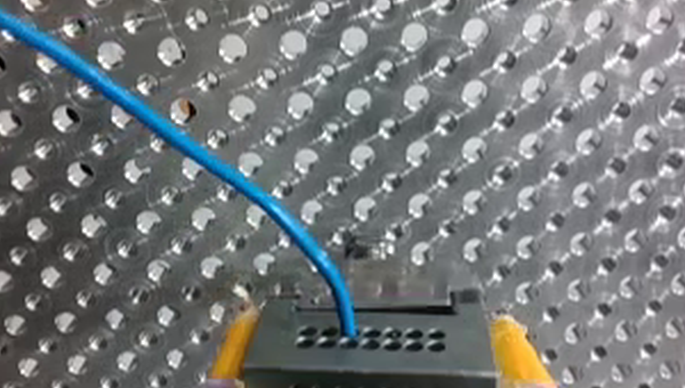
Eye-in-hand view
[request] How far is pixel (476, 65) from where the picture was taken?
(A) 44.7 cm
(B) 23.4 cm
[reply] B
[request] what is distance between pixel (629, 174) and pixel (348, 233)
(A) 10.5 cm
(B) 18.2 cm
[reply] A
[request] Find the real distance, not the image one, between pixel (498, 245) and pixel (181, 65).
(A) 78.3 cm
(B) 43.2 cm
(C) 13.2 cm
(D) 23.8 cm
[reply] C
[request] How far into the scene is pixel (348, 233), counting from the camera?
(A) 9.7 cm
(B) 6.0 cm
(C) 15.8 cm
(D) 25.7 cm
[reply] D
